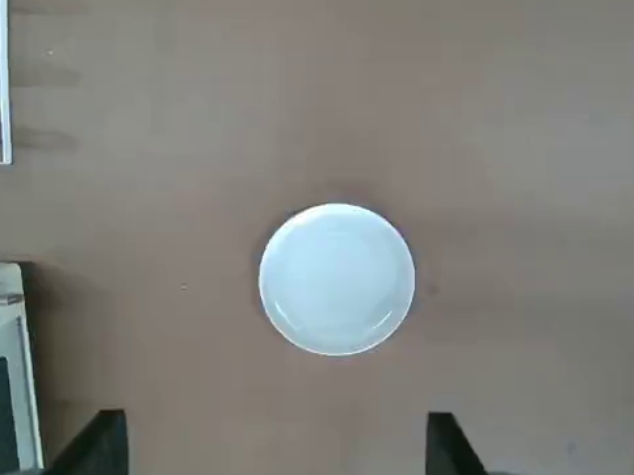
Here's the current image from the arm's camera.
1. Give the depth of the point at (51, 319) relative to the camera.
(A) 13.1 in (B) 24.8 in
(B) 24.8 in
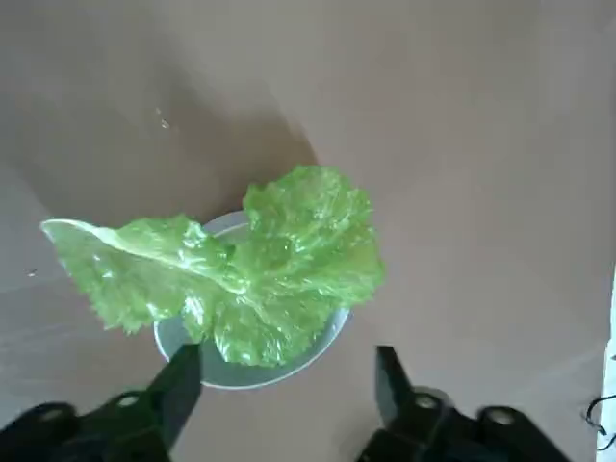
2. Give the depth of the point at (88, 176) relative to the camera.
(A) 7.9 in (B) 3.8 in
(A) 7.9 in
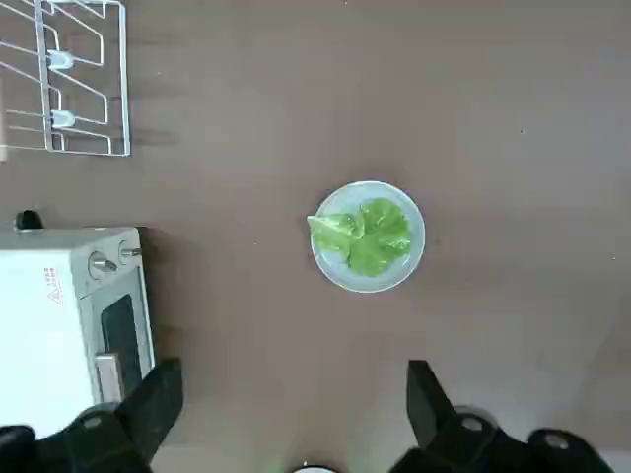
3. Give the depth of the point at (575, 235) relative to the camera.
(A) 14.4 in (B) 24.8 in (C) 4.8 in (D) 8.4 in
(B) 24.8 in
